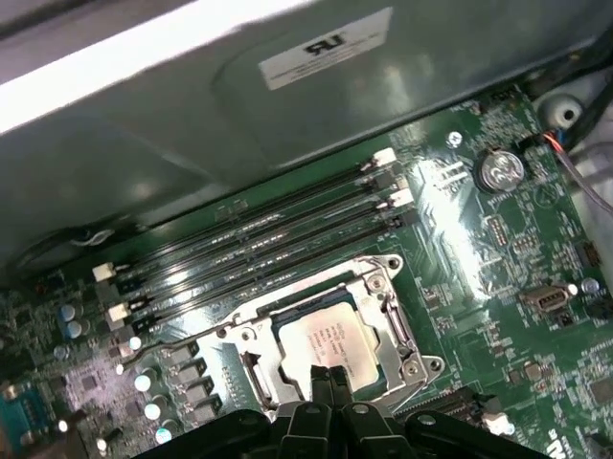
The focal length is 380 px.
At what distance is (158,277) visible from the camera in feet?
0.629

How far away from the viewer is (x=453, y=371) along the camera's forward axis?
0.191 meters

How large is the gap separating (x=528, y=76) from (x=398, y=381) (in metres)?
0.164

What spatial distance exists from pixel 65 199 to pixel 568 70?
20.6cm

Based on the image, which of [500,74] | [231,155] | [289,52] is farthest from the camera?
[500,74]

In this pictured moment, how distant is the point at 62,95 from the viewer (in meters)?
0.068

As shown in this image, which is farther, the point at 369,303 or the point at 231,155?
the point at 369,303

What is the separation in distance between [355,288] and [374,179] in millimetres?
53

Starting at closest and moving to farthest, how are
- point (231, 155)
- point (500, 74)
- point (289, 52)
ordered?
1. point (289, 52)
2. point (231, 155)
3. point (500, 74)

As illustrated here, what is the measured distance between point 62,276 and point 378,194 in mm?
168

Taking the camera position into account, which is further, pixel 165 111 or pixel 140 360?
pixel 140 360

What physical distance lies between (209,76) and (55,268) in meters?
0.170

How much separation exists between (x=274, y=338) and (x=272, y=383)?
2.2 centimetres

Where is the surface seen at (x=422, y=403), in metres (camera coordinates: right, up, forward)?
(0.058, -0.085, 0.190)

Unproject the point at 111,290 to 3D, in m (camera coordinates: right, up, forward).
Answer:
(-0.091, -0.026, 0.175)

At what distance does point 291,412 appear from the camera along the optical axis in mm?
107

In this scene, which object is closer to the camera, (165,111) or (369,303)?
(165,111)

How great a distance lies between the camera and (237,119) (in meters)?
0.105

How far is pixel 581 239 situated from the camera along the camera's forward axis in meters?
0.190

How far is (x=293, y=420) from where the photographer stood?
9.9 cm

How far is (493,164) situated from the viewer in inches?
7.29

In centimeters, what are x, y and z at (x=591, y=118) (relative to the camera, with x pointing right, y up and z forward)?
(15.2, 6.2, 20.0)

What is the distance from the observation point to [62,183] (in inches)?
4.20
